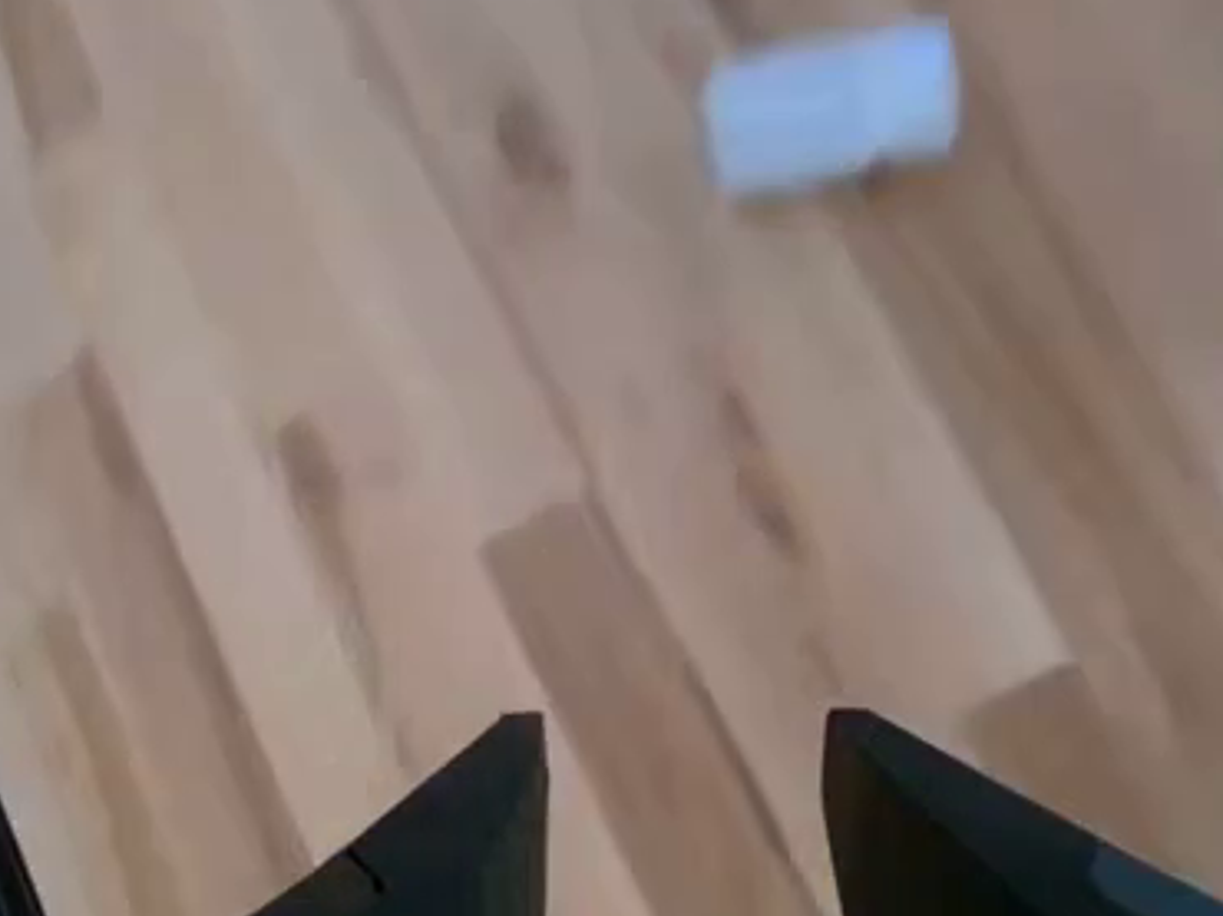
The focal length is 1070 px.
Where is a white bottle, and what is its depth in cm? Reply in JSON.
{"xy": [834, 107], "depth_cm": 27.0}
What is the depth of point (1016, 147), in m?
0.287
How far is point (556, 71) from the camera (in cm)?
31.6
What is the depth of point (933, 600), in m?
0.288
